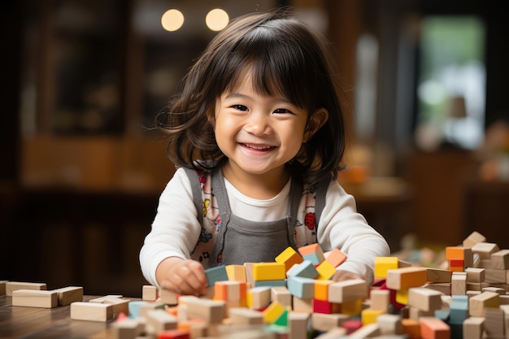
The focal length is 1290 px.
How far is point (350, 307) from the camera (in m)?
1.203
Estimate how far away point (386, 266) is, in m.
1.279
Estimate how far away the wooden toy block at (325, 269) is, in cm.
126.8
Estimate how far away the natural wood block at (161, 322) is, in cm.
115.1
